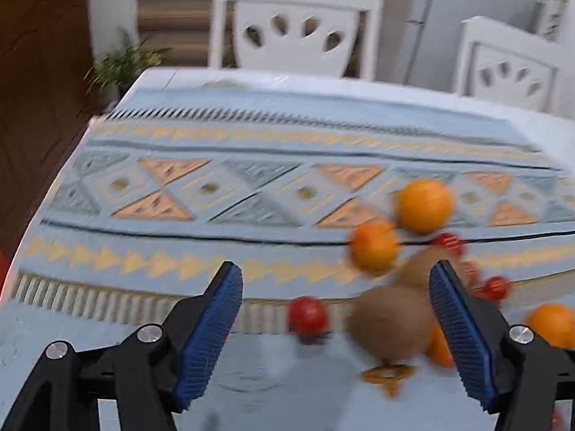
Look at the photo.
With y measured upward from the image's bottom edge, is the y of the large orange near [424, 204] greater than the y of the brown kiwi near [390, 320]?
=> yes
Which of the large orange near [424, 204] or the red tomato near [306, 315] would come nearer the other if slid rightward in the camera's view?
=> the red tomato
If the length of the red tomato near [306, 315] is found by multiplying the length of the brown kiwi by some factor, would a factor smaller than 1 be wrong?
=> no
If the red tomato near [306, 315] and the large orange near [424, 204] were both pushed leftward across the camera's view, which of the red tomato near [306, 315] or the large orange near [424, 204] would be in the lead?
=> the red tomato
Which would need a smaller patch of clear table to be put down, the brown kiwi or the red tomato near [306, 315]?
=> the red tomato
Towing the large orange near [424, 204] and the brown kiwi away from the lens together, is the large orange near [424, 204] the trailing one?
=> no
